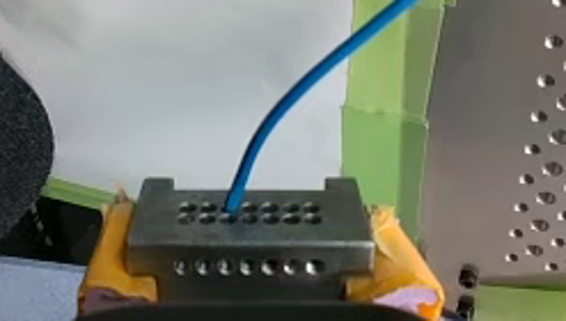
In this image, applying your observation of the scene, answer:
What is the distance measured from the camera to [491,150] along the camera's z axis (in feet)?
1.122

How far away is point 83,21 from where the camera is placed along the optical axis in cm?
39.9

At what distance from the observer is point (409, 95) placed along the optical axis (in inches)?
13.22

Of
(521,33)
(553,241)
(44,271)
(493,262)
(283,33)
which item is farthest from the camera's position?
(44,271)

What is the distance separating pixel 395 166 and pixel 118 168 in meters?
0.196

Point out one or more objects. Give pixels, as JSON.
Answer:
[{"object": "blue cable", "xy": [392, 8]}]

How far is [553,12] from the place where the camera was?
0.282 metres

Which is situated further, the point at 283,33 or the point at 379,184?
the point at 379,184

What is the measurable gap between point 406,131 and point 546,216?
8.2 cm

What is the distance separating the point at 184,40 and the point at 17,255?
60.6 centimetres

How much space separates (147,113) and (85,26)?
0.210 feet

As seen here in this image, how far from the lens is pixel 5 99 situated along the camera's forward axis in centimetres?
45.7

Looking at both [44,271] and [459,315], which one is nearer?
[459,315]

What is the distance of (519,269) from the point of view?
39.3 centimetres

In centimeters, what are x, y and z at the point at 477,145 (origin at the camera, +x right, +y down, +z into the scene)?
(9.4, -0.7, 34.3)

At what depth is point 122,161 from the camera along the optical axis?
459 mm

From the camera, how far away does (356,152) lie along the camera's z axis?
376 millimetres

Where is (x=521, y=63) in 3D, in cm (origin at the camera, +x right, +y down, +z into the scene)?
(10.2, -4.2, 30.3)
